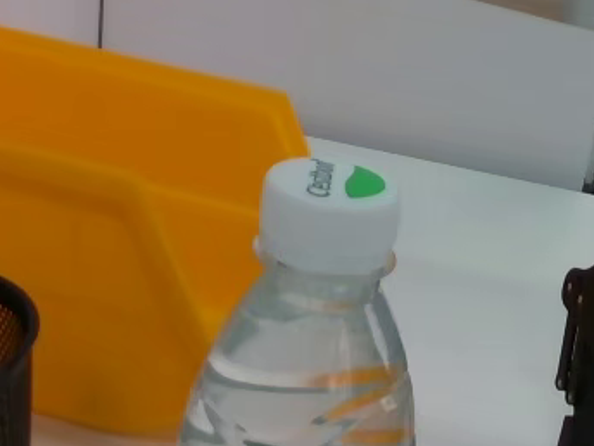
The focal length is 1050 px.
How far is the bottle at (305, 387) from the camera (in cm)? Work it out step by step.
True span ≈ 5.1 cm
Opposite edges: (197, 379), (412, 395)
Span in pixels = sqrt((412 - 197)^2 + (395 - 379)^2) = 216 px
Distance from the camera = focal length * true span / span in pixels = 1050 * 5.1 / 216 = 24.8 cm
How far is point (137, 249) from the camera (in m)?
0.390
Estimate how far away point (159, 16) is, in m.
0.846
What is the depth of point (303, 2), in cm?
82.6
